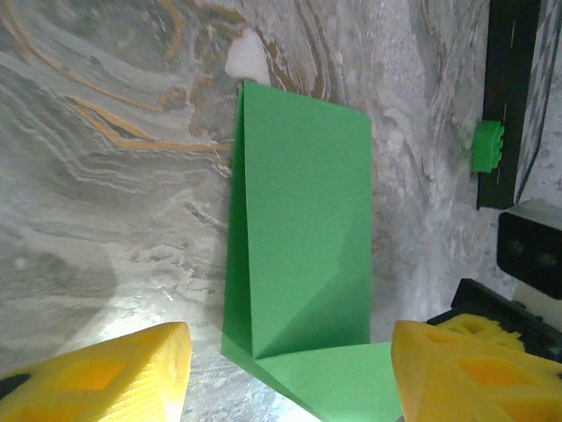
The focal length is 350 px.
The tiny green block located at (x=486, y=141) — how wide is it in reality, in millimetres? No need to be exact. 32 mm.
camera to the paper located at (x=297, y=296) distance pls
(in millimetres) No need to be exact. 151 mm.
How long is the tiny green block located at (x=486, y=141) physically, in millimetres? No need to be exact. 57 mm.
